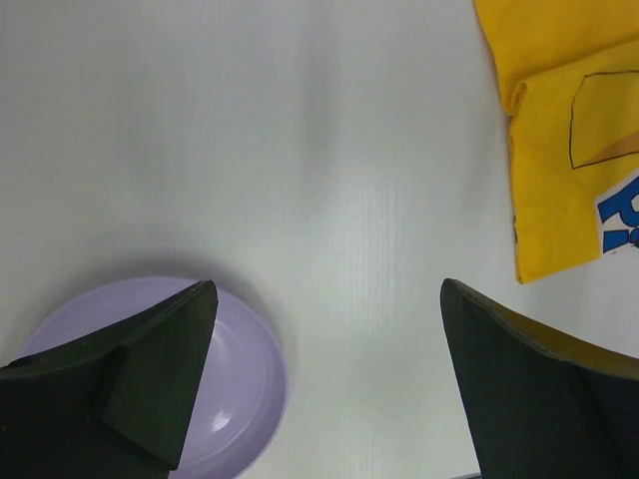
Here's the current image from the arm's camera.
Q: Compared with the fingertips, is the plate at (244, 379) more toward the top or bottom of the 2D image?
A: Bottom.
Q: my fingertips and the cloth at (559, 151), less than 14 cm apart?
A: Nope.
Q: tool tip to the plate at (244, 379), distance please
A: 22.0 cm.
